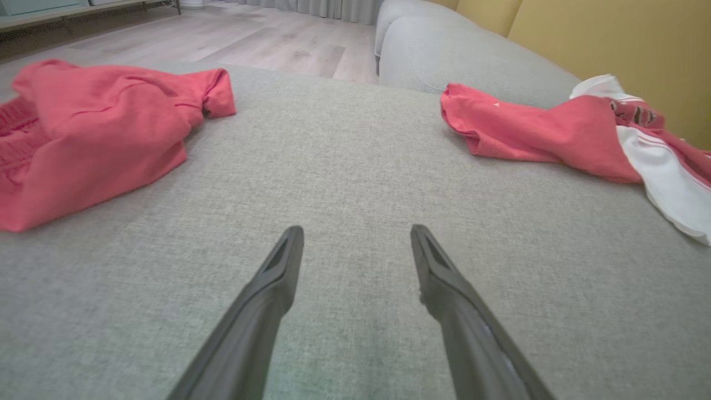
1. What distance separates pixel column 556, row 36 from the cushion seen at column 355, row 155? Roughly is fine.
Looks like 1.25 meters.
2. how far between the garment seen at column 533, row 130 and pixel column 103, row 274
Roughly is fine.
Close to 0.31 meters.
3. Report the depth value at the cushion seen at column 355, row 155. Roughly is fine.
It's about 0.21 meters away.
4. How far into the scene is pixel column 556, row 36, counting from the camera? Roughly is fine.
Its depth is about 0.98 meters.
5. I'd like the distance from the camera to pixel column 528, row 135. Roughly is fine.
The depth is 0.23 meters.
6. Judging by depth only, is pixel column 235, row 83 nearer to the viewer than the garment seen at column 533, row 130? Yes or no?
No.
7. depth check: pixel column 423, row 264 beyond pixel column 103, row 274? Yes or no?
No.
